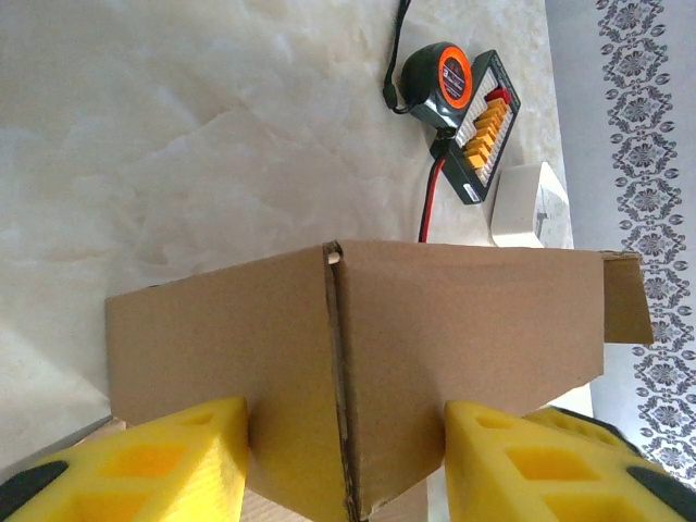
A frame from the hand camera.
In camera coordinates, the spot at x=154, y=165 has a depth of 204 mm.
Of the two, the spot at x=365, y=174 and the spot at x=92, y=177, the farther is the spot at x=365, y=174.
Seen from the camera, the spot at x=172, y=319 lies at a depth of 129 mm.
